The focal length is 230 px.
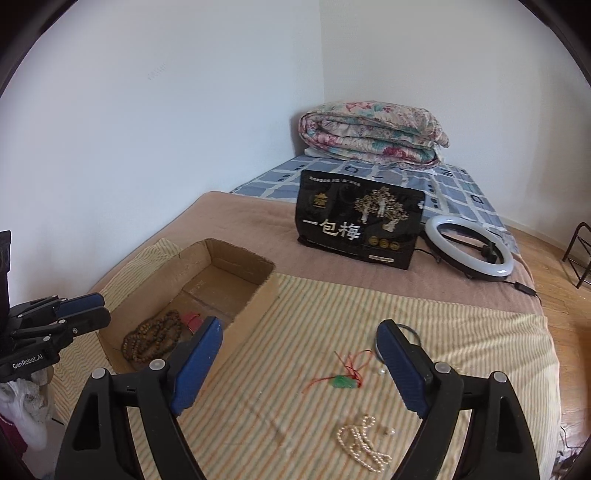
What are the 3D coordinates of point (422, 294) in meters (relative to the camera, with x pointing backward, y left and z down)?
(-0.344, -0.216, 0.064)

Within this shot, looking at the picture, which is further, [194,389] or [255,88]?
[255,88]

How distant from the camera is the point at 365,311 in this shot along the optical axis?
0.325 m

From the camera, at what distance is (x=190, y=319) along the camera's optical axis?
0.314 m

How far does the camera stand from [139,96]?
1.169 feet

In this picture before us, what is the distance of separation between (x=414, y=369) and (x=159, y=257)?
0.519 meters

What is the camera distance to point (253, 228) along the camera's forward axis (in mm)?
531

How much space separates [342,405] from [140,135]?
2.239 feet

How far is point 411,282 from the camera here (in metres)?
0.371

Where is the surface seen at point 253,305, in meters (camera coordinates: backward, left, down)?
(-0.286, 0.056, 0.062)

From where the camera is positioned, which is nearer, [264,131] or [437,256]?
[437,256]

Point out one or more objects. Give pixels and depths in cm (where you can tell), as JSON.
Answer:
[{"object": "black snack bag", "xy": [360, 222], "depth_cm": 39.9}, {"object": "pearl strand", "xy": [364, 447]}, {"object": "open cardboard box", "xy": [259, 295], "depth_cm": 29.1}, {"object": "red-strap watch", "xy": [195, 322]}, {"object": "white ring light", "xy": [469, 249]}]

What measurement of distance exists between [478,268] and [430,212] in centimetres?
31.9

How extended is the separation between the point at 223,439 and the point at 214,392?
65mm

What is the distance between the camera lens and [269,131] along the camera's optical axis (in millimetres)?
905

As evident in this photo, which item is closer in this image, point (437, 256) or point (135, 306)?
point (135, 306)

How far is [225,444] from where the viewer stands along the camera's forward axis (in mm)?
180

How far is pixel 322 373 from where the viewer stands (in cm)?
25.3
